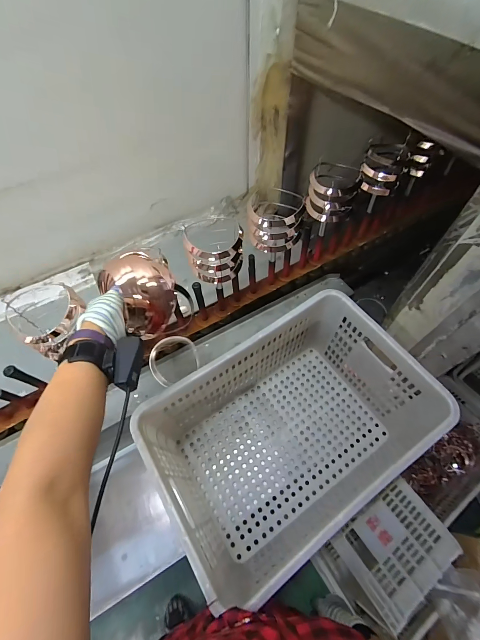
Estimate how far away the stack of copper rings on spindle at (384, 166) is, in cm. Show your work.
Opposite edges: (383, 143), (383, 196)
Actual span ≈ 12.9 cm
Span in pixels = 196 - 143 = 53 px
Focal length ≈ 300 px
Depth = focal length * actual span / span in pixels = 300 * 12.9 / 53 = 73.0 cm
